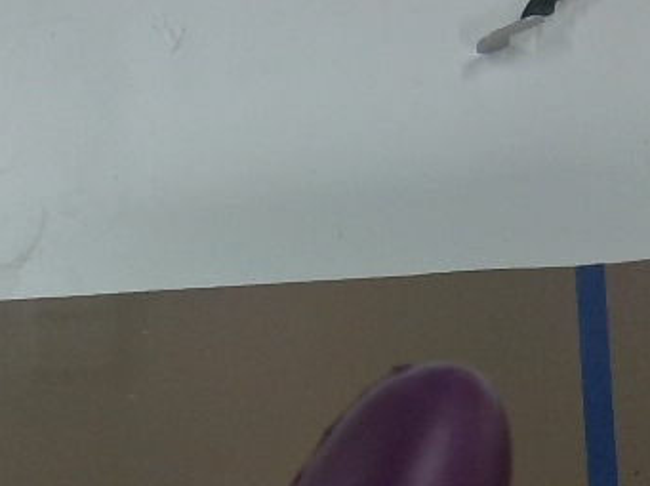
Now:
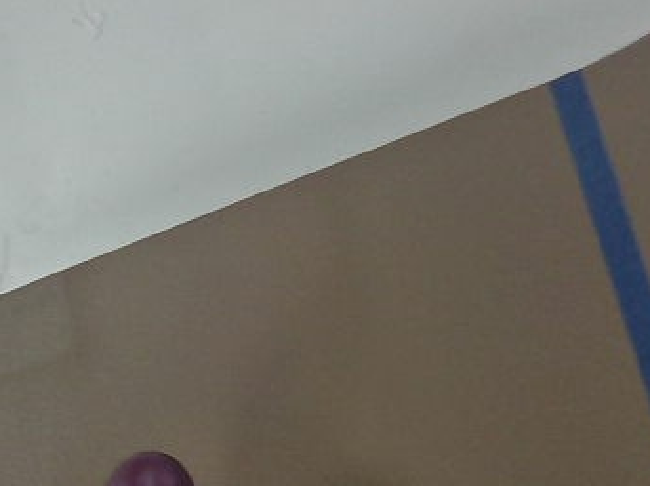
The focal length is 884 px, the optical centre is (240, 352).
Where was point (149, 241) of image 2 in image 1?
[203, 292]
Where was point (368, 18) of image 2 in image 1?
[429, 117]
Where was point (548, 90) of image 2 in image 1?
[574, 273]
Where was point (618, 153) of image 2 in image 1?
[618, 345]
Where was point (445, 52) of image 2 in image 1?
[487, 171]
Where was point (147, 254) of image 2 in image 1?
[198, 304]
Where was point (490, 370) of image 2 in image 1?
out of view
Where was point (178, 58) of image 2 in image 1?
[247, 96]
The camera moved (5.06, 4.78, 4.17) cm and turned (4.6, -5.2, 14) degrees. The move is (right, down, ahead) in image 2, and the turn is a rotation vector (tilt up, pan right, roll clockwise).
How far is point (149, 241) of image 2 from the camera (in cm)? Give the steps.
In image 1: (203, 292)
Lens distortion: small
With the camera's turn undone = (203, 292) rotated by (-4.6, 5.2, -14) degrees = (278, 363)
Shift in x = 278 - 149 = 129 px
Pixels from centre = 278 - 240 = 38 px
Depth = (focal length * move right - pixels from centre * move ahead) / shift = (884 * 5.06 - 38 * 4.17) / 129 = (4473.04 - 158.46) / 129 = 4314.58 / 129 = 33.4 cm
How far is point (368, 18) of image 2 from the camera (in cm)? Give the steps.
In image 1: (429, 117)
Lens distortion: small
With the camera's turn undone = (429, 117) rotated by (-4.6, 5.2, -14) degrees = (455, 139)
Shift in y = 139 - 18 = 121 px
Pixels from centre = 139 - 352 = -213 px
Depth = (focal length * move down - pixels from centre * move ahead) / shift = (884 * 4.78 - (-213) * 4.17) / 121 = (4225.52 - (-888.21)) / 121 = 5113.73 / 121 = 42.3 cm
